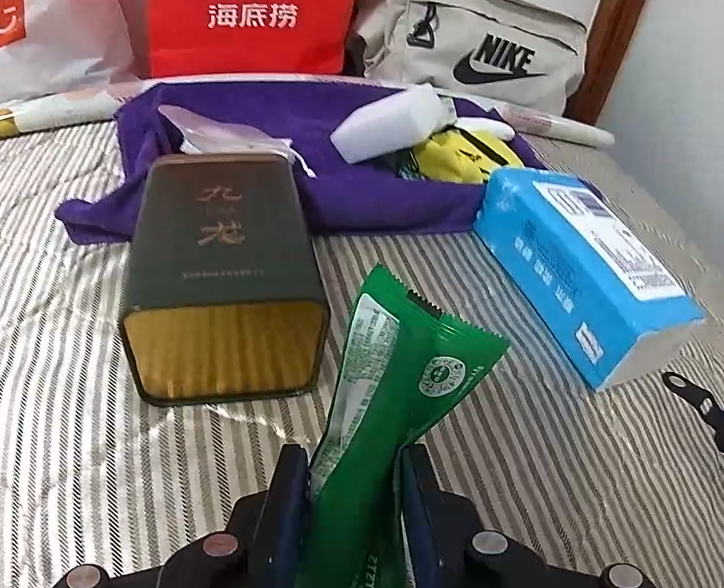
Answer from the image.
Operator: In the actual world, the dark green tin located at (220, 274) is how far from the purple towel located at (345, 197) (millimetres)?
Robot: 135 millimetres
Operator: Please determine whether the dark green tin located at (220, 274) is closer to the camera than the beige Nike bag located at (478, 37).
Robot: Yes
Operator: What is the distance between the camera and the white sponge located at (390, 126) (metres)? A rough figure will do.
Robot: 0.32 metres
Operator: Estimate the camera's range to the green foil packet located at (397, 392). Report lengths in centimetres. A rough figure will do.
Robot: 10 centimetres
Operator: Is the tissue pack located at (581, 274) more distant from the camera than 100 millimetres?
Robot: Yes
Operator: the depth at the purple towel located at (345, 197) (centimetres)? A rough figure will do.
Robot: 28 centimetres
